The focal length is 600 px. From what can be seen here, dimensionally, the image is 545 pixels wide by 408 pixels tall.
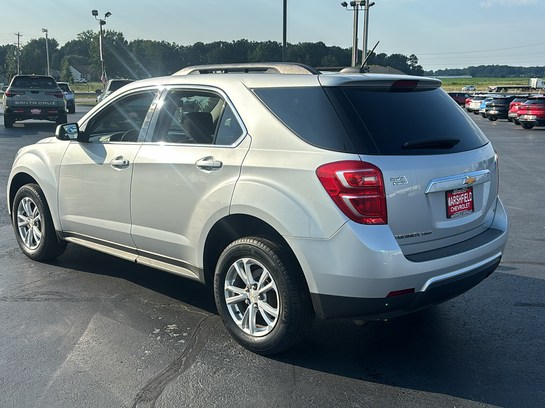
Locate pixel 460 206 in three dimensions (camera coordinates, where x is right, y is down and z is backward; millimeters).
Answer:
(1180, 13, -3762)

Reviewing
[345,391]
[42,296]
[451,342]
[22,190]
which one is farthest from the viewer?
[22,190]

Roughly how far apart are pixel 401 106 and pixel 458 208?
0.73 m

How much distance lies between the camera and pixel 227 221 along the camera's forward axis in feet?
12.9

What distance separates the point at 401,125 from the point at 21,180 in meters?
4.07

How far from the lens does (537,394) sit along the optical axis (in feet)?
10.9

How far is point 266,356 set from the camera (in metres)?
3.83

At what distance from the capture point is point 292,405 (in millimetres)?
3209

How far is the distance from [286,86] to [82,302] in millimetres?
2381

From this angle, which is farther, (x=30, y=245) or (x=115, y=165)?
(x=30, y=245)

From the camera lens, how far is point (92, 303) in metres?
4.73

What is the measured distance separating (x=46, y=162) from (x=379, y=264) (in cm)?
351

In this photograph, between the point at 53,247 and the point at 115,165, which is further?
the point at 53,247

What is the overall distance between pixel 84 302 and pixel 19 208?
1.74 meters

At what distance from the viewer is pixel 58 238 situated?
551 centimetres

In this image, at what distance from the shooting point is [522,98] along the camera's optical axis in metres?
33.2

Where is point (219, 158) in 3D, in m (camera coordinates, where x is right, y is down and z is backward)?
(-0.35, -0.30, -3.95)

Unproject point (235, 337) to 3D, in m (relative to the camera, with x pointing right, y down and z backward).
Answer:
(-0.24, 0.87, -3.93)

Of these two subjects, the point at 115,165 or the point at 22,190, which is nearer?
the point at 115,165

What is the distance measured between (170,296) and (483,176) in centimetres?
260

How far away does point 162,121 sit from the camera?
4523mm

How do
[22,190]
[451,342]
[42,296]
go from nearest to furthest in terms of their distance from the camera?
[451,342] < [42,296] < [22,190]

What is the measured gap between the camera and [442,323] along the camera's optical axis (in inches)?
172
